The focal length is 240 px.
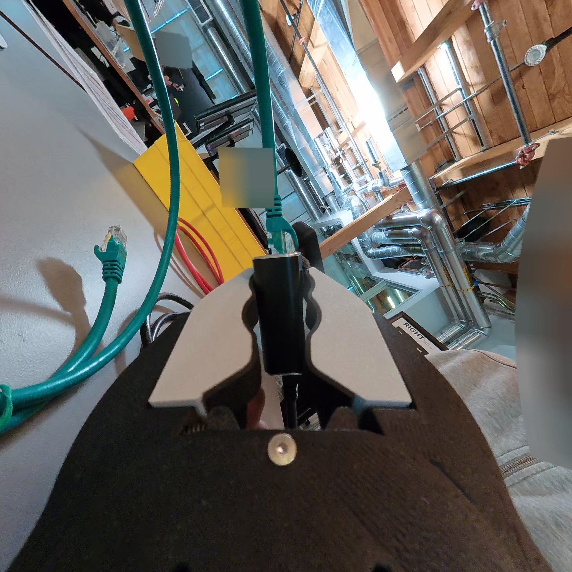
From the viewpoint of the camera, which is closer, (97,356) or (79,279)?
(97,356)

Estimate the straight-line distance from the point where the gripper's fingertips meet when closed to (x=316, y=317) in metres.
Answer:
0.056

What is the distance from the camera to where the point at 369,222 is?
3.161 meters

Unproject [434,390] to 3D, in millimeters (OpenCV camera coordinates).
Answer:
(40, 28, 65)

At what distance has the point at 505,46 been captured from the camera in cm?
199.2

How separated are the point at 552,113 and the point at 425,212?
44.36 inches

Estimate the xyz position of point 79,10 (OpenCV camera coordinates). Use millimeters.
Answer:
(-1329, -1769, 1541)

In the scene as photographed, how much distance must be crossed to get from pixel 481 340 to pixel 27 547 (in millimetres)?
3774

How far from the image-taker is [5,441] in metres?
0.072

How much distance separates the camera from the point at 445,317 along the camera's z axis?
328.5 centimetres

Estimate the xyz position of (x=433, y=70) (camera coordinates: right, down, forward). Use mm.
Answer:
(1605, -2347, 2609)

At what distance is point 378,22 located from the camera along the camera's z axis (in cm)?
271.8

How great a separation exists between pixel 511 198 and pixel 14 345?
3.843 m

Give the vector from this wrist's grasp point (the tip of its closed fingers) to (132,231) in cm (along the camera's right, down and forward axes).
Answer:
(-15.6, -4.7, 10.1)

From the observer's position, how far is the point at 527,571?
3.9cm

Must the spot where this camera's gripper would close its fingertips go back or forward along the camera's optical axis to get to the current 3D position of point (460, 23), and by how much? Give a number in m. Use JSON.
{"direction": "forward", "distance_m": 1.904}

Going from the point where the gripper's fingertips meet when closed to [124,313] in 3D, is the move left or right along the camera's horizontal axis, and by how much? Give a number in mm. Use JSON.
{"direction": "left", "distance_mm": 104}

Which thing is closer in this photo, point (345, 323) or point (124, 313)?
point (345, 323)

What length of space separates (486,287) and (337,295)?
3.879 metres

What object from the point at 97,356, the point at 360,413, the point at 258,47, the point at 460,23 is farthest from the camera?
the point at 460,23

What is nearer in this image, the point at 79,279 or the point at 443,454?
the point at 443,454

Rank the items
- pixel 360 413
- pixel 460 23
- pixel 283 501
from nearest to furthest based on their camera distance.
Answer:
pixel 283 501, pixel 360 413, pixel 460 23

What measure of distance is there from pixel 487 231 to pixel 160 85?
12.985 feet

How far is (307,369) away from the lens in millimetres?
74

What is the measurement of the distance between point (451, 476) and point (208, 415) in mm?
56

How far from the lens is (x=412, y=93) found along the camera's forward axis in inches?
113.07

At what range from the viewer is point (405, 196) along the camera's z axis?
317.4 centimetres
